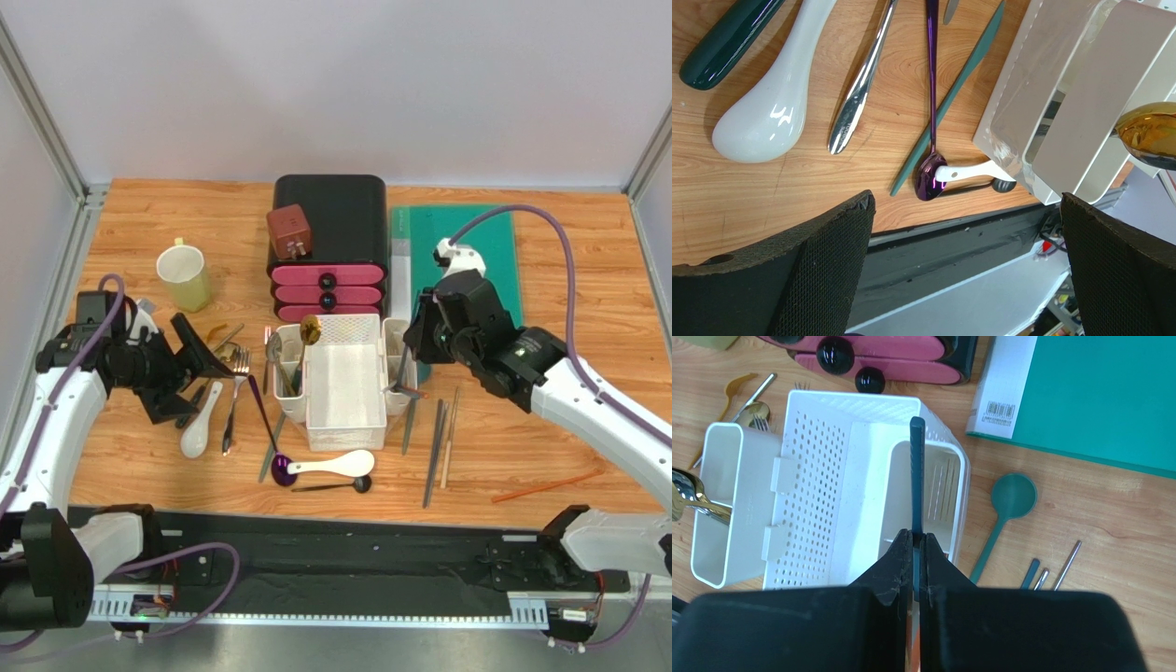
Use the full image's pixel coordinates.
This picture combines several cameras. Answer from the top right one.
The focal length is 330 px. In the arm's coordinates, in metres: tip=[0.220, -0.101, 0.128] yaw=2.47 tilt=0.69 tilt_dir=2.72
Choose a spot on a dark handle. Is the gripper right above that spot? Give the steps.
Dark handle: at (738, 28)
Spot straight below the gripper: (855, 91)
Offset right in the picture ≈ -0.051 m
Offset up in the picture ≈ 0.056 m
Picture right, in the arm's axes = (cos(yaw), sin(yaw)) = (cos(2.47), sin(2.47)) = (-0.783, 0.622)
Picture up, in the arm's axes = (-sin(yaw), cos(yaw)) = (-0.622, -0.783)
Move = offset right × picture right + offset up × picture up = -0.051 × (-0.783, 0.622) + 0.056 × (-0.622, -0.783) = (0.005, -0.076) m
New position = tip + move = (0.220, -0.101) + (0.005, -0.076) = (0.225, -0.177) m
Distance to move = √(0.005² + (-0.076)²) = 0.076 m
Lined up (within 0.02 m)? 0.076 ≥ 0.02, so no
